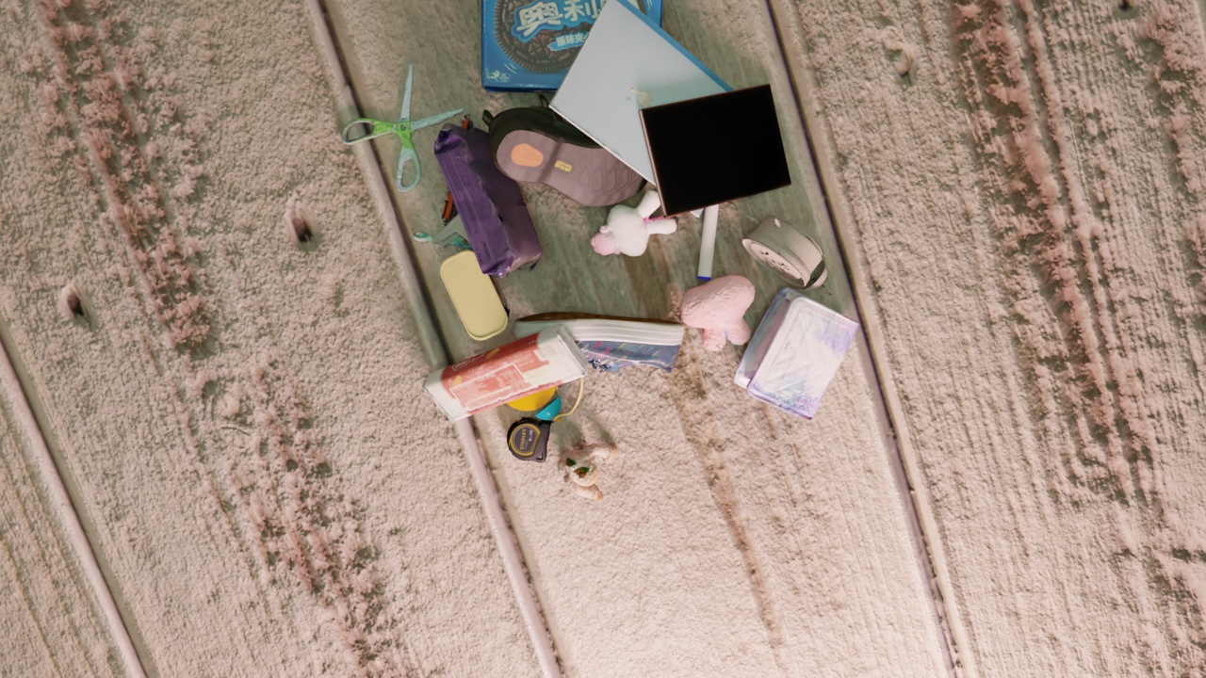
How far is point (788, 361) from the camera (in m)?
1.175
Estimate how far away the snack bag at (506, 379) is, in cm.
116.0
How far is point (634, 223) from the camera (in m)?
1.168
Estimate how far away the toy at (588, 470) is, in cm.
120.0
